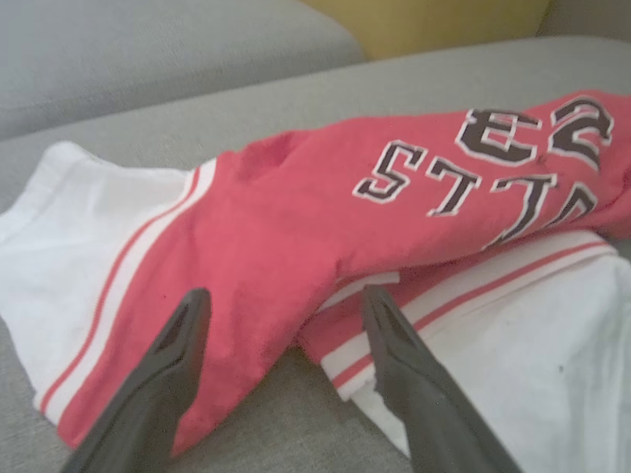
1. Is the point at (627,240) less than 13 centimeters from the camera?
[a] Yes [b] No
b
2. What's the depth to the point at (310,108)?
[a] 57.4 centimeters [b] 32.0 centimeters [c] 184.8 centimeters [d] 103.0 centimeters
b
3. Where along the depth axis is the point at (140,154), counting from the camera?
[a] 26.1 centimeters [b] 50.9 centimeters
a
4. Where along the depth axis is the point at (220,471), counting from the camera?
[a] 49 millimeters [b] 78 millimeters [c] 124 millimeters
c
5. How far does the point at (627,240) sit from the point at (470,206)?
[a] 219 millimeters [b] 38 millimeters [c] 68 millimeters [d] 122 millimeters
d
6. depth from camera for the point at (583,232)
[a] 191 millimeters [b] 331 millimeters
a
